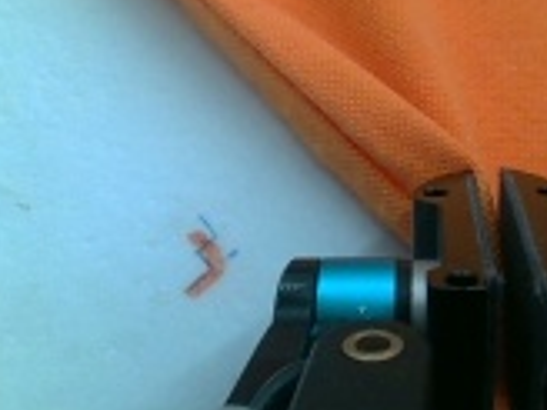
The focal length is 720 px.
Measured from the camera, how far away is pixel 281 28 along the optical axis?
0.396 feet

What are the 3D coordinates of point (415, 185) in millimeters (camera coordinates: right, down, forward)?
(21, -3, 104)

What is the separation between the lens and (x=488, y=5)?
135 mm

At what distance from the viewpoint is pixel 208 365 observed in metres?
0.110

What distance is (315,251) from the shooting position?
117mm

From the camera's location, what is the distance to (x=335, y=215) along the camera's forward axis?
114mm

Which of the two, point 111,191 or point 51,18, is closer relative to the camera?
point 111,191

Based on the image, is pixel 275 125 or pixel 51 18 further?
pixel 51 18

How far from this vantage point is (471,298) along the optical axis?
0.244 feet

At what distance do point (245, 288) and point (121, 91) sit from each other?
4.6cm

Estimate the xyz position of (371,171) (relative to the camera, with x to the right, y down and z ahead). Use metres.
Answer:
(0.015, -0.005, 0.107)

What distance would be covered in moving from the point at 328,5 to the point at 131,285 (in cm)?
6.0

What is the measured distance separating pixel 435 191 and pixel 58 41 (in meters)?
0.084

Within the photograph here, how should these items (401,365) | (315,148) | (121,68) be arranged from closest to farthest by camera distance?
(401,365) → (315,148) → (121,68)

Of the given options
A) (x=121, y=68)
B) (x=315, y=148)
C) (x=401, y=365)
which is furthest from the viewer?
(x=121, y=68)

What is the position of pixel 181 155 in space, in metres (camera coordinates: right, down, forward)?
(-0.015, -0.008, 0.130)

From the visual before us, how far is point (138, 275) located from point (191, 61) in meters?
0.043

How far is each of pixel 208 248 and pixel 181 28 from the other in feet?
0.152

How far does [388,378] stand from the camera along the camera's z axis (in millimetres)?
66

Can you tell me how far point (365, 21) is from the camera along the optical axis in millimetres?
128

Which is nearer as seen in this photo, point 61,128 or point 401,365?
point 401,365

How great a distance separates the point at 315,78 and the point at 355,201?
21mm

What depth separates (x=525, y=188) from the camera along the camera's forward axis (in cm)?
9.3
